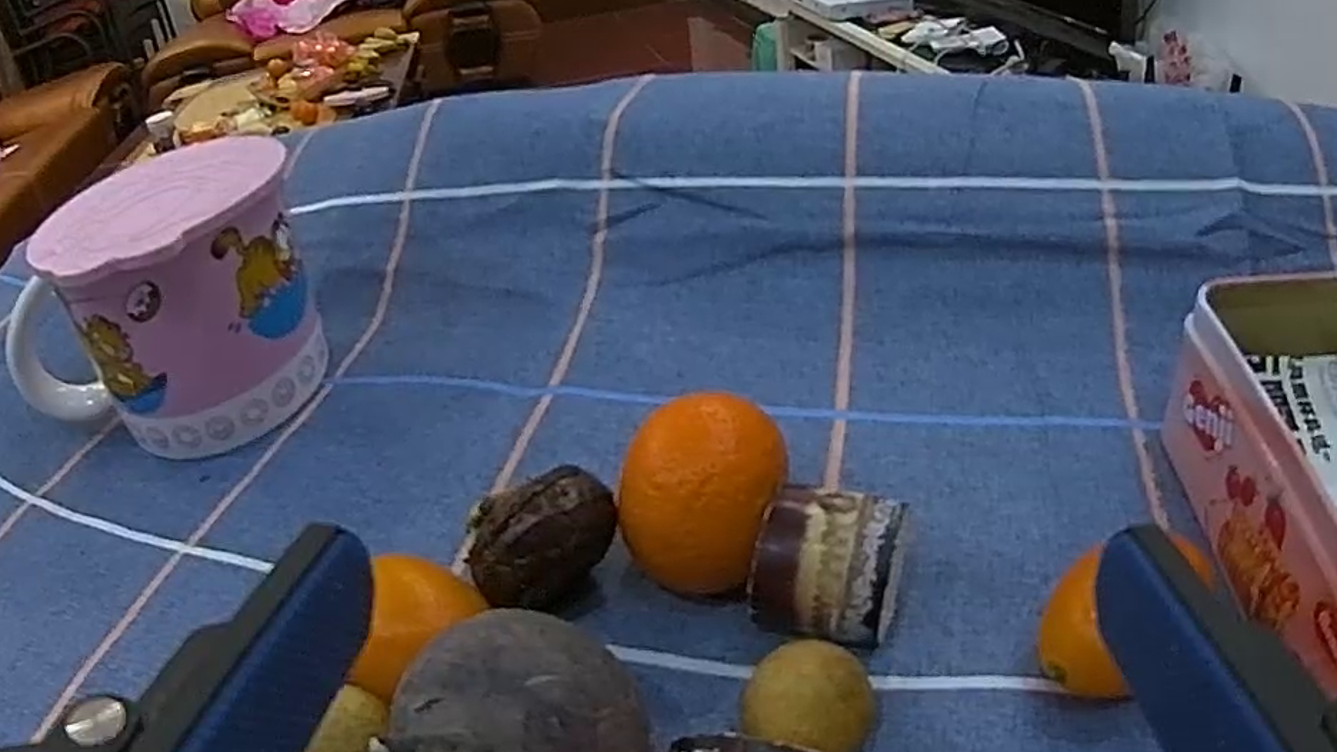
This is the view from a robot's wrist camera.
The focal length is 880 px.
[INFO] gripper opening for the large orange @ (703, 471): 3.3 cm
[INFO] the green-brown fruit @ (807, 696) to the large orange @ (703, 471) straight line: 5.6 cm
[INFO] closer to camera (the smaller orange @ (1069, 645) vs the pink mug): the smaller orange
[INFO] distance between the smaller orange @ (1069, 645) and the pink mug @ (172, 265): 26.1 cm
